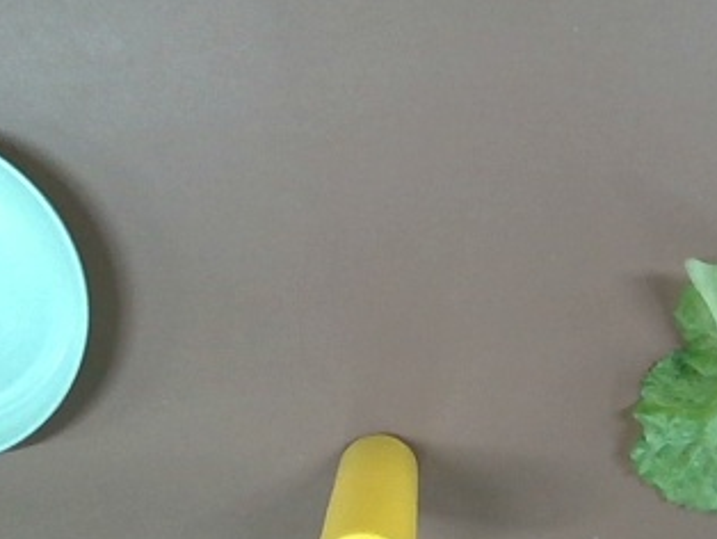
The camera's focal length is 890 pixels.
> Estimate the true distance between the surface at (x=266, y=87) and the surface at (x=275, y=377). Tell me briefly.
Roughly 16.9 centimeters in a straight line.
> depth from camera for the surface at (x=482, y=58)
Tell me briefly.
The depth is 48.3 centimeters.
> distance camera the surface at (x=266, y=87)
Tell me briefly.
Maybe 50.4 centimeters.
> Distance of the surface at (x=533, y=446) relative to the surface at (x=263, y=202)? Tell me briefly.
About 21.6 centimeters apart.
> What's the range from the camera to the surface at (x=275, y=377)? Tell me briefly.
Roughly 54.0 centimeters from the viewpoint.
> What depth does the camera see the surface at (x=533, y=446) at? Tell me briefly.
The depth is 52.8 centimeters.
